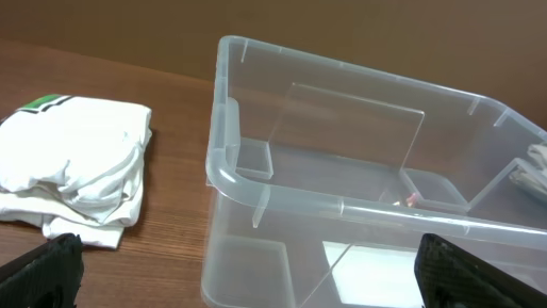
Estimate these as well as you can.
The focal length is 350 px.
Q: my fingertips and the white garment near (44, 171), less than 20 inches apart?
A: Yes
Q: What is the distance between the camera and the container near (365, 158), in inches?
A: 19.8 inches
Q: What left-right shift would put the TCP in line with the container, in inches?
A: Right 6.5 inches
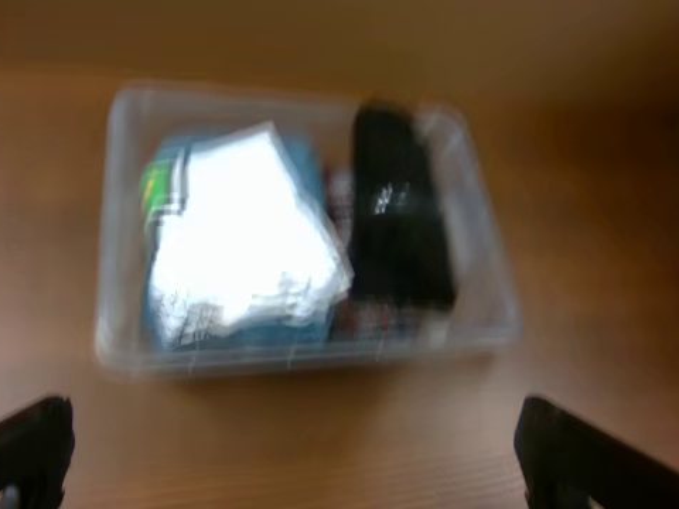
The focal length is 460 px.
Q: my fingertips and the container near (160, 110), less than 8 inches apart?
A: No
